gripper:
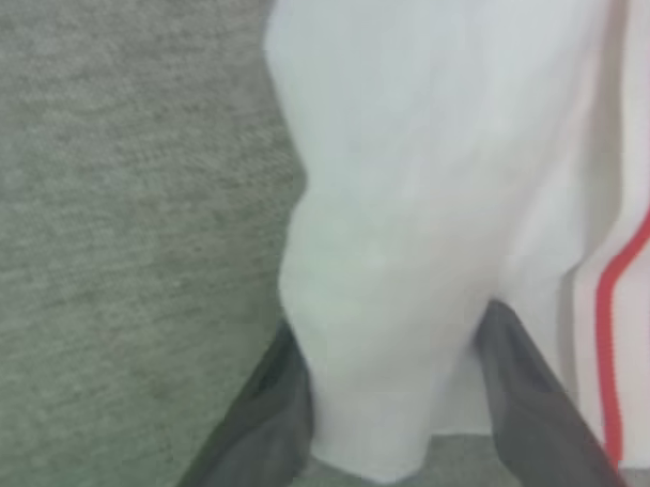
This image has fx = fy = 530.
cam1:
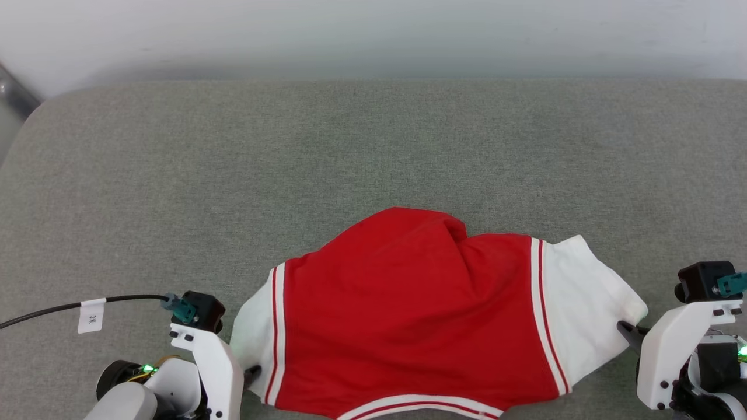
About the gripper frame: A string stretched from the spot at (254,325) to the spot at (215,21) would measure 47mm.
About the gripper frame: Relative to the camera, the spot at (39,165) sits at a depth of 87mm.
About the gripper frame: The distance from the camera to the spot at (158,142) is 86mm.
